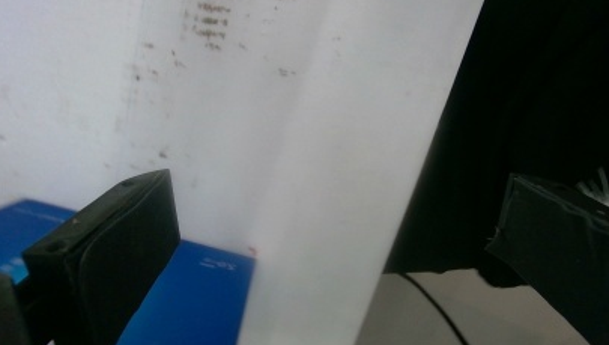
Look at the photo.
ok so the blue box at pixel 199,302 and the spot at pixel 113,181, which one is further away from the camera in this shot Answer: spot at pixel 113,181
ok so the spot at pixel 478,311 and the spot at pixel 465,201, which one is further away from the camera in this shot Answer: spot at pixel 478,311
ok so the spot at pixel 5,232 and the spot at pixel 507,26, which one is further away from the camera in this shot Answer: spot at pixel 507,26
Give the depth of the spot at pixel 218,54 relative to the camera. Answer in centimetres. Number only. Answer: 30.3
How long would a straight line from the spot at pixel 478,311 to the blue box at pixel 199,302 be? Answer in centimetres. Number only. Answer: 112.6
Can you estimate how far the spot at pixel 239,219 is from the spot at pixel 218,54? Answer in centimetres. Number only. Answer: 16.4
Estimate the camera's range to the spot at pixel 239,219. Answer in centimetres. Number only. Answer: 34.5
